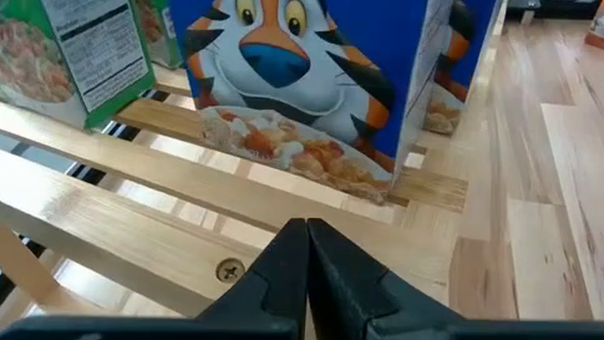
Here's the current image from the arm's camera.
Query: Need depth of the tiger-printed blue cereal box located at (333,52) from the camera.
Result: approximately 10.2cm
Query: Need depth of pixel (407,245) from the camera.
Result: approximately 12.1cm
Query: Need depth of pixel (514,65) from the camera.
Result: approximately 49.0cm
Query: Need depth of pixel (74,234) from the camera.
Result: approximately 12.7cm
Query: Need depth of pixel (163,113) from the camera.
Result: approximately 16.8cm
